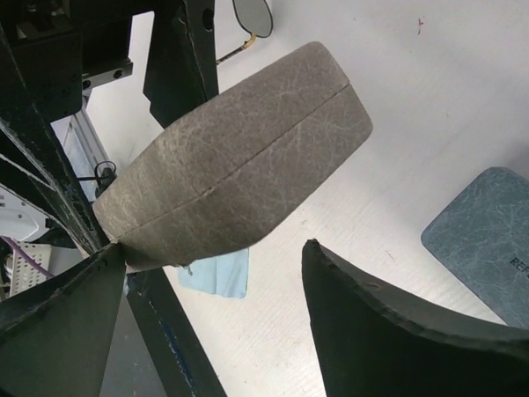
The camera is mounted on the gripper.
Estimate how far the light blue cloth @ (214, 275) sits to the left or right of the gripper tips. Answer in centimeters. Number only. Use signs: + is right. 0.8
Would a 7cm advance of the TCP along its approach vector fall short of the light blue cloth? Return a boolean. True
